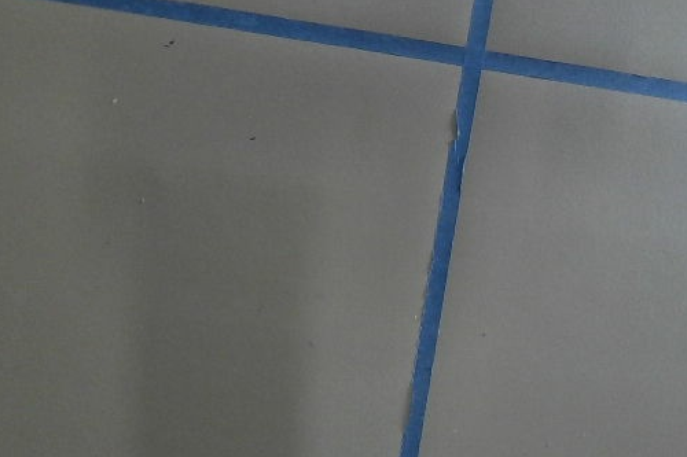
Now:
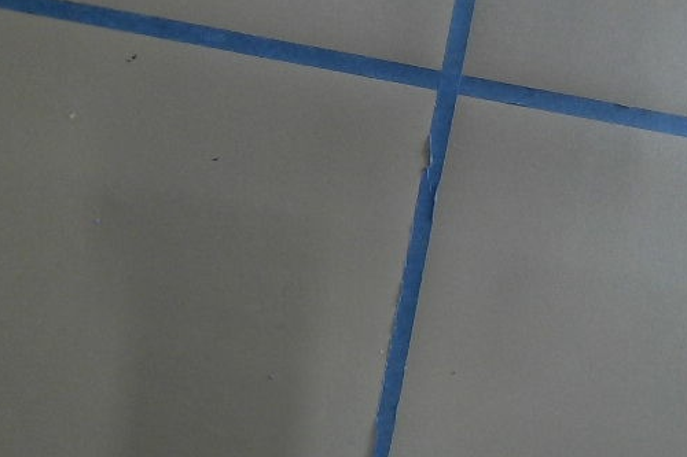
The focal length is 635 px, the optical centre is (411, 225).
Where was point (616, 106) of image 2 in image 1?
[633, 76]
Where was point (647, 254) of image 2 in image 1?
[666, 217]
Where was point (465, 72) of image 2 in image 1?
[488, 47]
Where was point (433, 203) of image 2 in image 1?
[461, 175]
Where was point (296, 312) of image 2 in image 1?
[333, 282]
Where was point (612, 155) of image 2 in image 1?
[630, 124]
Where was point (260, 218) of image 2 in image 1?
[297, 194]
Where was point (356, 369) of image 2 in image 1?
[392, 334]
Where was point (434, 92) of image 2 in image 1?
[460, 68]
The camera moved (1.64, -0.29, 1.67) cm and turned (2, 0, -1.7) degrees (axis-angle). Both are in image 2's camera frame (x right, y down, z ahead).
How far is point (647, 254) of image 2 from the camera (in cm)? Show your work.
In image 1: (666, 217)
Lens distortion: small
With the camera's turn undone = (666, 217) rotated by (-2, 0, 1.7) degrees = (666, 247)
Disparity in x = 666 - 647 = 19 px
Pixels from centre = 666 - 411 = 255 px
Depth = (focal length * move right - pixels from centre * move ahead) / disparity = (635 * 1.64 - 255 * 1.67) / 19 = (1041.4 - 425.85) / 19 = 615.55 / 19 = 32.4 cm
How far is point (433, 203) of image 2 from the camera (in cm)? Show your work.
In image 1: (461, 175)
Lens distortion: small
With the camera's turn undone = (461, 175) rotated by (-2, 0, 1.7) degrees = (462, 199)
Disparity in x = 462 - 433 = 29 px
Pixels from centre = 462 - 411 = 51 px
Depth = (focal length * move right - pixels from centre * move ahead) / disparity = (635 * 1.64 - 51 * 1.67) / 29 = (1041.4 - 85.17) / 29 = 956.23 / 29 = 33.0 cm
